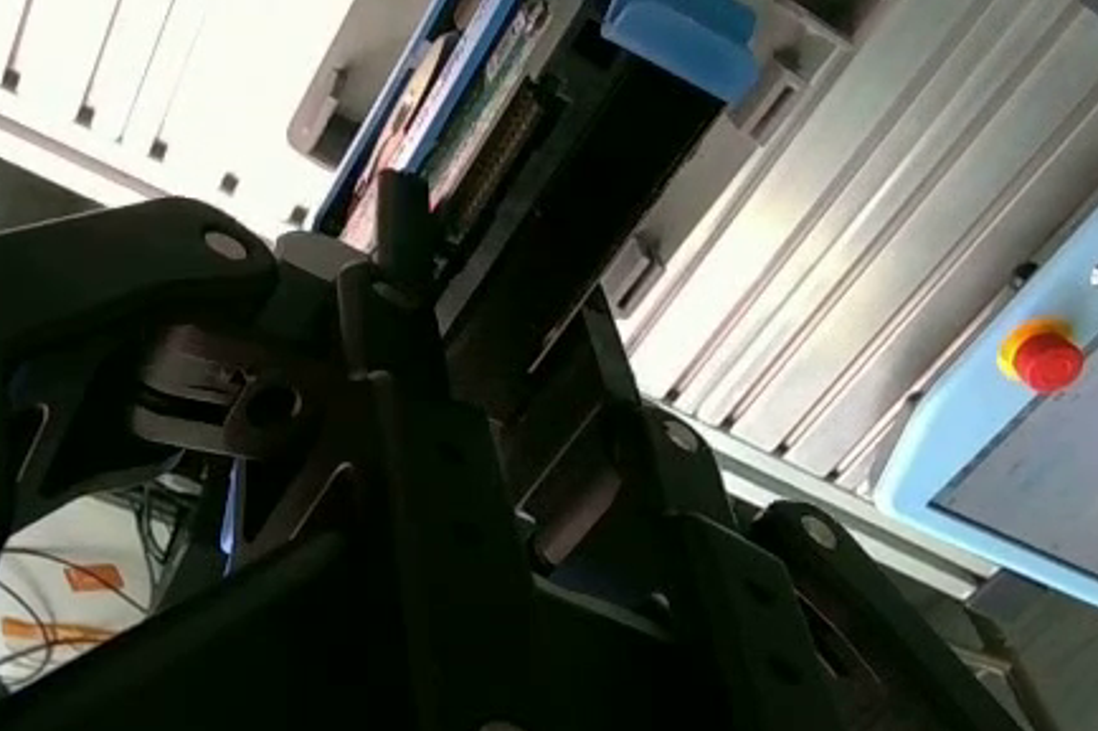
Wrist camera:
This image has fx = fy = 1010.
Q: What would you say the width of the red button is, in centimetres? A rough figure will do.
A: 3
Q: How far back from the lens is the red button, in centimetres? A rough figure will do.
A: 49
